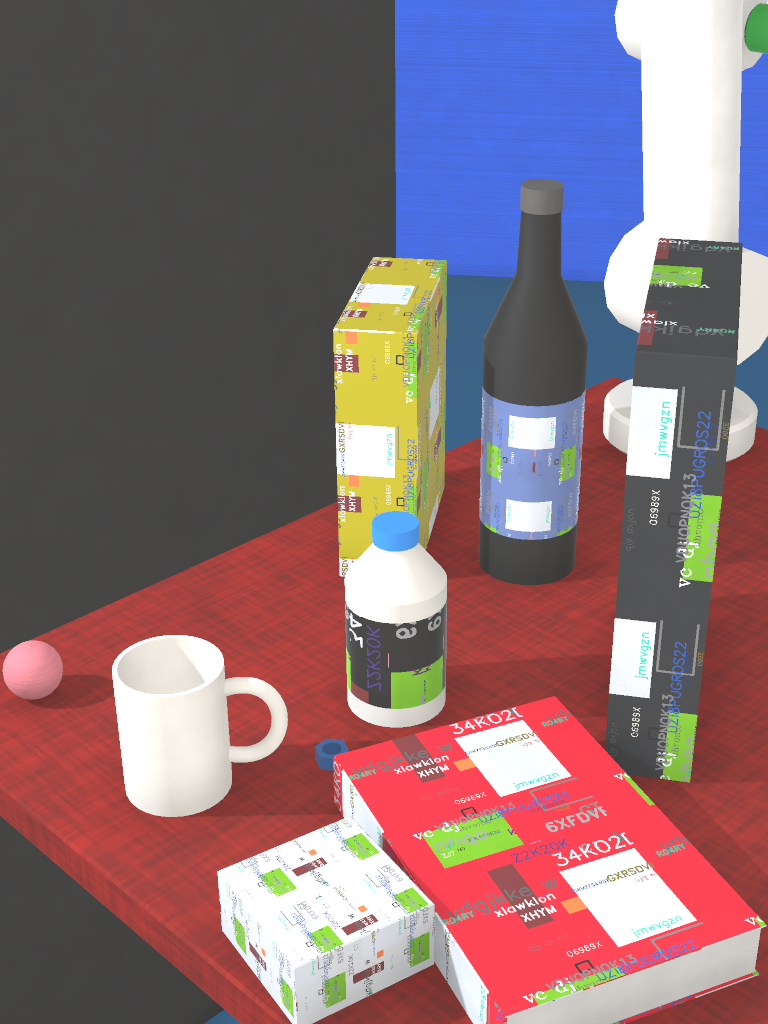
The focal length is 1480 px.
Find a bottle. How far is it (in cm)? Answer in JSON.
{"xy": [533, 408], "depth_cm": 106.4}
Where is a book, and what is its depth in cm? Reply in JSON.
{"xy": [547, 871], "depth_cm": 80.1}
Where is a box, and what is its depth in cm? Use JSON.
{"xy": [390, 399], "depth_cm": 106.9}
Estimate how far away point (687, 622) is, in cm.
86.9
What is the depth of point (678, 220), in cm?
123.0
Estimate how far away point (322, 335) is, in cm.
164.0
